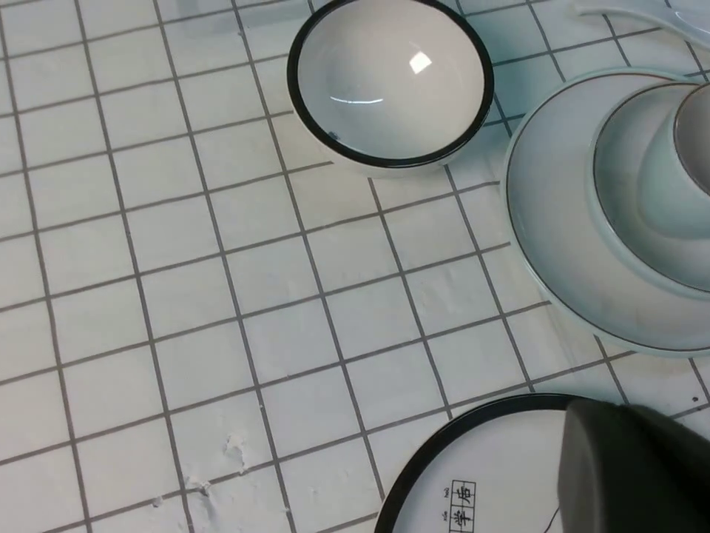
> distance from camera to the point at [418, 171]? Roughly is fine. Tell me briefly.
The camera is 357mm from the point at [418, 171].
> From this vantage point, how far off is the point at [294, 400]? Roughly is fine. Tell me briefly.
Maybe 356mm.
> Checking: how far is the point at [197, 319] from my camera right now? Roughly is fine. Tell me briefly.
Somewhere near 367mm.
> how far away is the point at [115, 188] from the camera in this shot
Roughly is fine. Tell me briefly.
390mm, roughly.
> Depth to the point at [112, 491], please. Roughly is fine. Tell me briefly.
Somewhere near 335mm.
